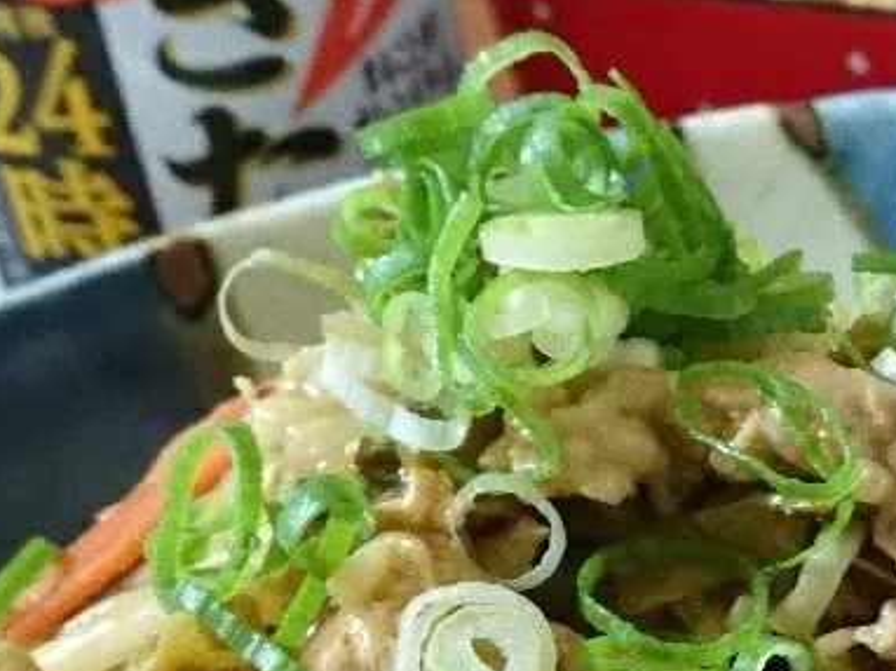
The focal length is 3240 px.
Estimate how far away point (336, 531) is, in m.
0.25
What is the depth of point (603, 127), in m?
0.27
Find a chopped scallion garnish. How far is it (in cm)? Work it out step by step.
Pixel: (786, 421)
Edges: (681, 369), (857, 489)
Apparent span = sqrt((857 - 681)**2 + (489 - 369)**2) = 213 px
Actual span ~ 1.7 cm
Distance = focal length * actual span / apparent span = 3240 * 1.7 / 213 = 25.9 cm
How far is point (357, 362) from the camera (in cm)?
26.6
